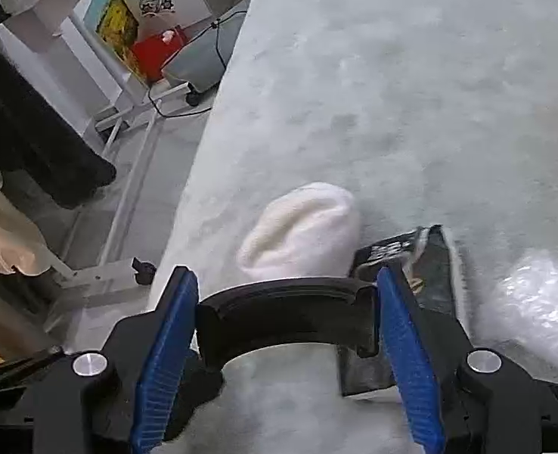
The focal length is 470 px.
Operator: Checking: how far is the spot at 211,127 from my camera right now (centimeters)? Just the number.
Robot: 40.6
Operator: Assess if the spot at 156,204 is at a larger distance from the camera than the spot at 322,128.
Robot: yes
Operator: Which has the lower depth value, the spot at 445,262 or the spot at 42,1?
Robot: spot at 445,262
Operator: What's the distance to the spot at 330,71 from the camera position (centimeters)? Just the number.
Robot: 35.4
